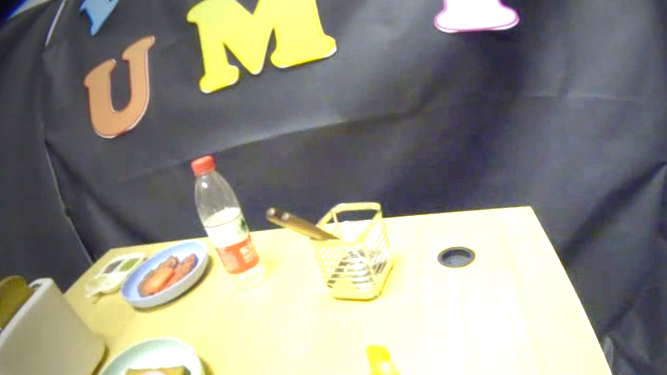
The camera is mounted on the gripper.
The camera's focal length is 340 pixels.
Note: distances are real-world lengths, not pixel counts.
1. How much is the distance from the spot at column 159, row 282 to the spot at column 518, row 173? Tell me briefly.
About 80.3 cm, straight-line.
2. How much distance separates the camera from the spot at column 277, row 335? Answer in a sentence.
The spot at column 277, row 335 sits about 40.6 cm away.
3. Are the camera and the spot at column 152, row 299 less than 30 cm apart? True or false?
false
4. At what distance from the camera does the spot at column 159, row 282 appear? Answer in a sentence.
Its depth is about 59.2 cm.
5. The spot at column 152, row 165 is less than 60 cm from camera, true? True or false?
false
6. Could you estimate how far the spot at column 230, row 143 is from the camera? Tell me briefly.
Maybe 84.0 cm.
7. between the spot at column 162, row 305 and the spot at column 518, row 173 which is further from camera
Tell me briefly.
The spot at column 518, row 173.
